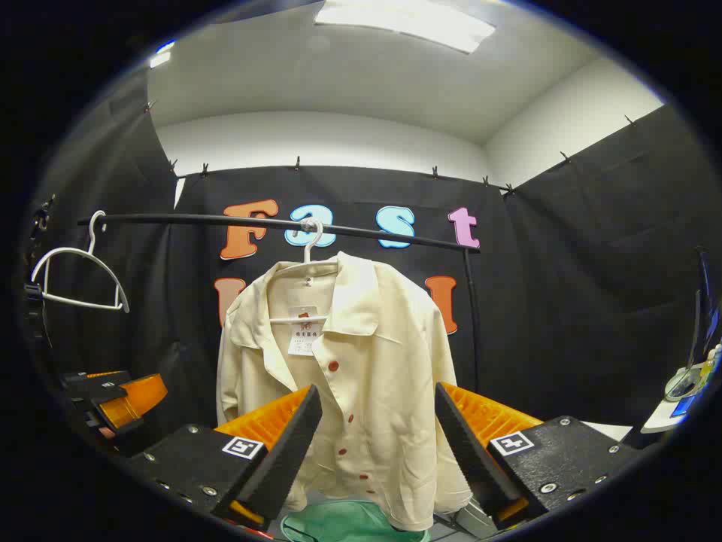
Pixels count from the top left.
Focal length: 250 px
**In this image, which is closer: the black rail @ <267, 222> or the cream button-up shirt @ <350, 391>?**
The cream button-up shirt.

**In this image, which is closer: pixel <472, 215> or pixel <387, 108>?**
Pixel <472, 215>.

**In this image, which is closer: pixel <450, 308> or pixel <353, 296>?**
Pixel <353, 296>.

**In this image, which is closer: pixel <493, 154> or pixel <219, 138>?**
Pixel <219, 138>.

